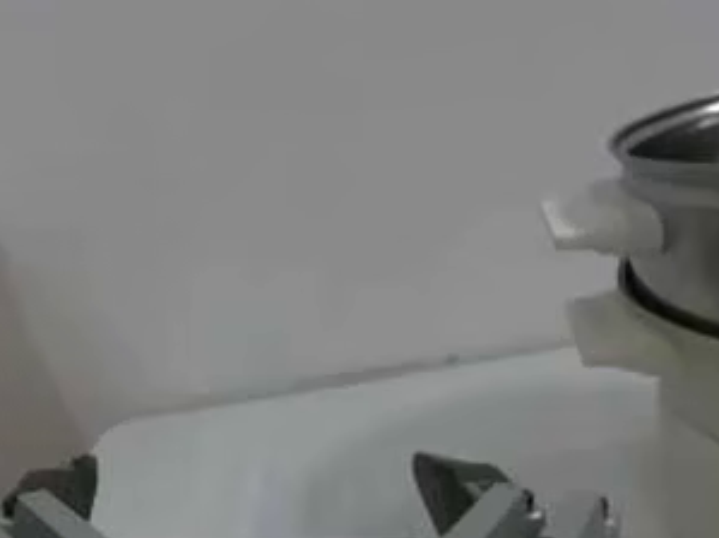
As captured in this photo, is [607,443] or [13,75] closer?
[607,443]

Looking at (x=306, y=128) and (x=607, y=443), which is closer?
(x=607, y=443)

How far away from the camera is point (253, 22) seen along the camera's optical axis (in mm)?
701

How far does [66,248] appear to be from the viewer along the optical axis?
0.746 meters

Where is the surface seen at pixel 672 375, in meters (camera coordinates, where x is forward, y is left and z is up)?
(0.402, -0.143, -0.050)

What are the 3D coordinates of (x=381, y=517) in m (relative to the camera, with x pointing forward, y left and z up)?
(0.537, -0.012, -0.166)

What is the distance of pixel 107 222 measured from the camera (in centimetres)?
74.0

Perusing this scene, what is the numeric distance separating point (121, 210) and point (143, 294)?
0.086 metres

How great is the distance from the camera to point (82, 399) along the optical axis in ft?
2.578

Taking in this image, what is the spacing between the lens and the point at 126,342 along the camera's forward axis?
0.772 meters

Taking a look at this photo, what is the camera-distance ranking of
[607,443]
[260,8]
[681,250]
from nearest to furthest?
1. [681,250]
2. [607,443]
3. [260,8]

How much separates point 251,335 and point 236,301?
0.120 ft

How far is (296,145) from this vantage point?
2.391 ft

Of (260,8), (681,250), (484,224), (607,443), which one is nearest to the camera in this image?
(681,250)

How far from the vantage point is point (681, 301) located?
38.6 centimetres

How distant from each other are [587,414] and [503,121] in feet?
0.854

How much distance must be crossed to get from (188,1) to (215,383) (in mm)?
364

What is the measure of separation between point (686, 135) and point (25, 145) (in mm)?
551

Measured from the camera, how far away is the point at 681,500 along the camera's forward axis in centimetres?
43.6

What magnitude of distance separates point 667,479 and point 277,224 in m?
0.408

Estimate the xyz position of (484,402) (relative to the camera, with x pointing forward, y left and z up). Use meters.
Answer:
(0.687, -0.100, -0.111)

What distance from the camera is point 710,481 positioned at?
40.2cm

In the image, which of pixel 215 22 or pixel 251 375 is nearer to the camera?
pixel 215 22
